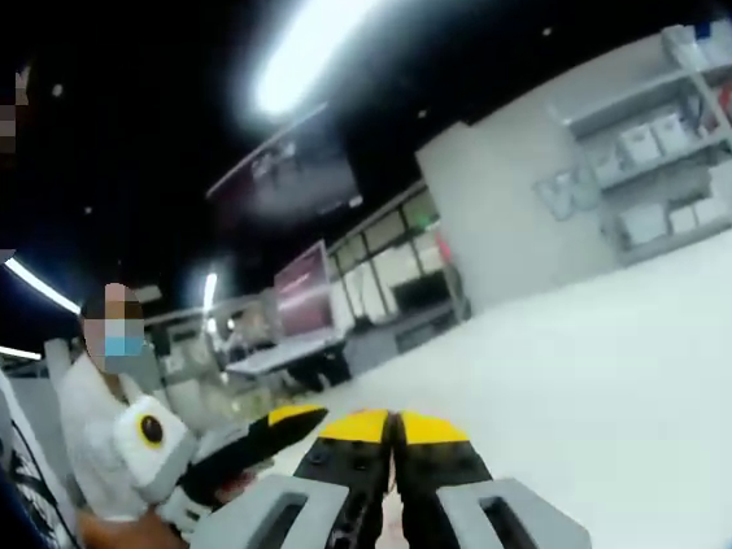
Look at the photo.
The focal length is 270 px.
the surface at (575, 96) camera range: 168.3 centimetres
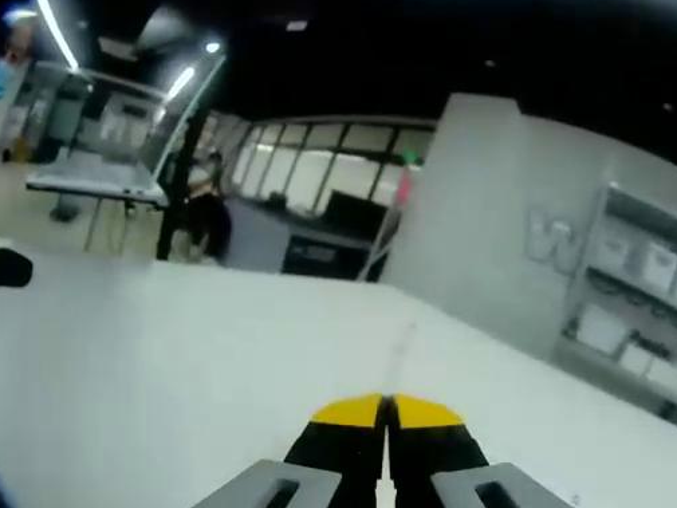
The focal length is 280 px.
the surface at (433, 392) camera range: 36.8 centimetres
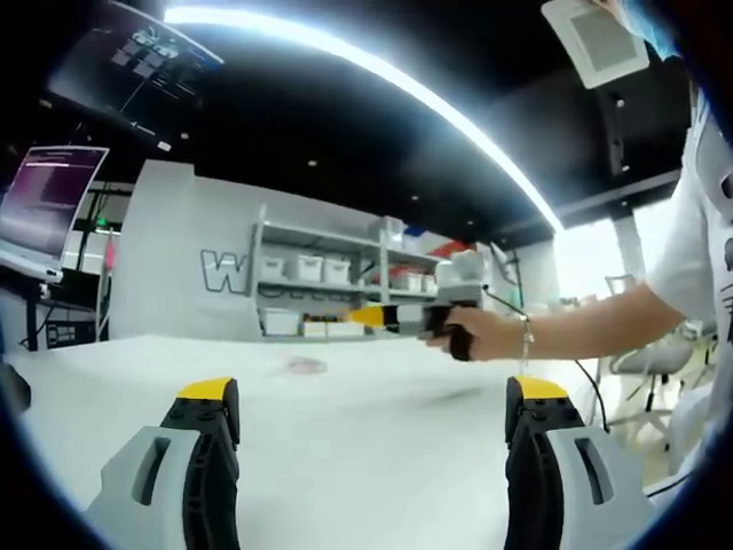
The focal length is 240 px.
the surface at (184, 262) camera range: 210.8 centimetres
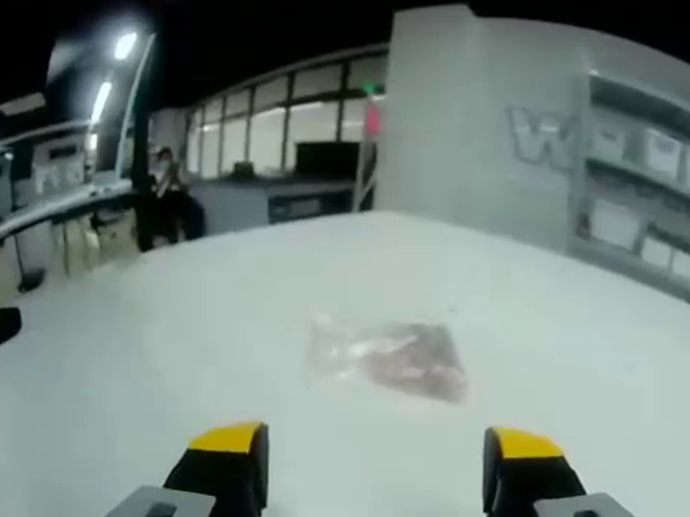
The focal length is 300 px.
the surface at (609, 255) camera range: 144.4 centimetres
